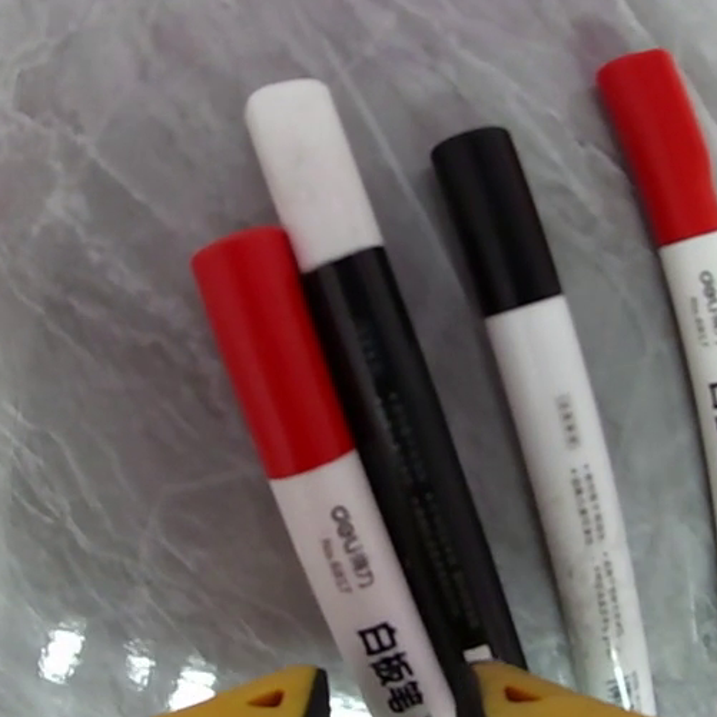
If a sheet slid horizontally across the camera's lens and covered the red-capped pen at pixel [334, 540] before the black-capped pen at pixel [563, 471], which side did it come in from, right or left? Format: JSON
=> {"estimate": "left"}
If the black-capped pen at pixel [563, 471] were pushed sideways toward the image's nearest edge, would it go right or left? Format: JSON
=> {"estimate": "right"}
